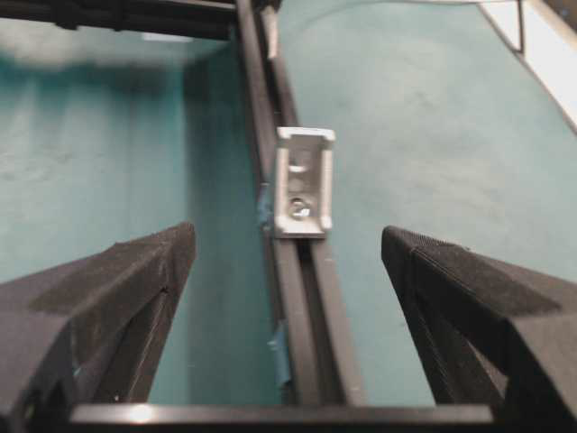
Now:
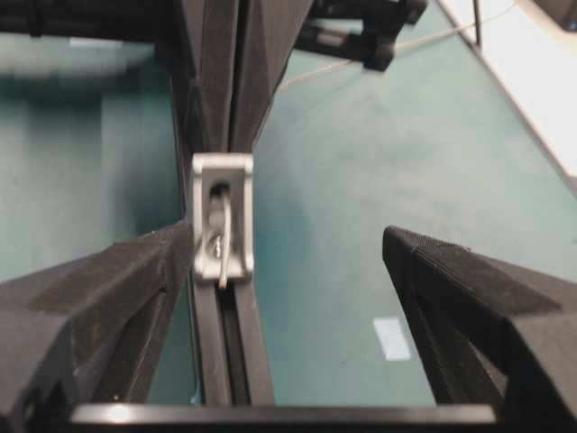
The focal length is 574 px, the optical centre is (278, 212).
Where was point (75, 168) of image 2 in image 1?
[153, 146]
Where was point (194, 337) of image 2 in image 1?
[275, 286]
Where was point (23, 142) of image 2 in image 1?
[106, 122]
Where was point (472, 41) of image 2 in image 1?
[516, 48]
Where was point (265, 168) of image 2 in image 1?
hidden
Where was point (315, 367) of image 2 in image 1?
[377, 328]
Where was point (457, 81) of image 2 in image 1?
[503, 82]
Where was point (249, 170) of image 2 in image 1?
[330, 140]
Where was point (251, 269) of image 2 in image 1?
[328, 228]
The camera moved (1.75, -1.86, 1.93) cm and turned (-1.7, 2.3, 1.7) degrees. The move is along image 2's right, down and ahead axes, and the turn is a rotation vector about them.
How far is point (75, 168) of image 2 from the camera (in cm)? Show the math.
Match in image 1: (153, 146)
Lens distortion: small
Corrected for the turn = (153, 146) rotated by (1.7, -2.3, -1.7) degrees = (126, 132)
Shift in x = 126 − 75 = 51 px
Pixels from centre = 126 − 278 = -152 px
Depth = (focal length × move right − pixels from centre × move ahead) / shift = (574 × 1.75 − (-152) × 1.93) / 51 = (1004.5 − (-293.36)) / 51 = 1297.86 / 51 = 25.4 cm
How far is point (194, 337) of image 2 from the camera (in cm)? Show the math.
Match in image 1: (275, 286)
Lens distortion: small
Corrected for the turn = (275, 286) rotated by (1.7, -2.3, -1.7) degrees = (254, 269)
Shift in y = 269 − 337 = -68 px
Pixels from centre = 269 − 212 = 57 px
Depth = (focal length × move down − pixels from centre × move ahead) / shift = (574 × (-1.86) − 57 × 1.93) / (-68) = (-1067.64 − 110.01) / (-68) = -1177.65 / (-68) = 17.3 cm
